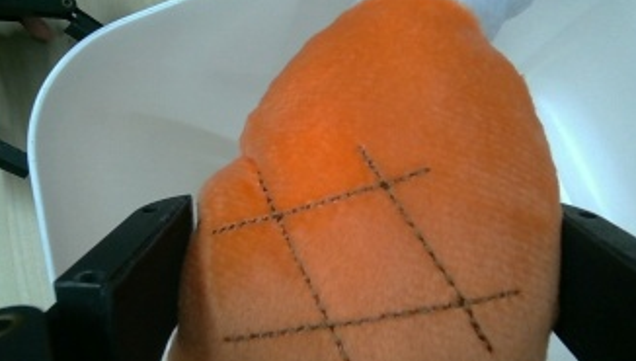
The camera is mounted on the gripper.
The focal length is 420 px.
Depth estimate for the point at [160, 137], please. Report lengths in centimetres. Return JSON. -> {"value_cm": 17.4}
Depth estimate for the point at [211, 153], please. Report lengths in centimetres. Return JSON. -> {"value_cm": 21.7}
Depth estimate for the point at [65, 239], please. Report lengths in centimetres. Return JSON. -> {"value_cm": 11.2}
Depth estimate for the point at [461, 352], please. Report lengths in centimetres. Return JSON. -> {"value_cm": 6.3}
Depth estimate for the point at [69, 176], please. Report lengths in centimetres. Return JSON. -> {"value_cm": 12.2}
Depth estimate for the point at [633, 69], please. Report lengths in centimetres. Return JSON. -> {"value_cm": 20.9}
depth from camera for the point at [6, 112]
Report lengths in centimetres. Return JSON. -> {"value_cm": 27.5}
Please determine how far apart the point at [461, 352] and the point at [69, 176] are. Report lengths in centimetres. Return JSON. -> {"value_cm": 11.4}
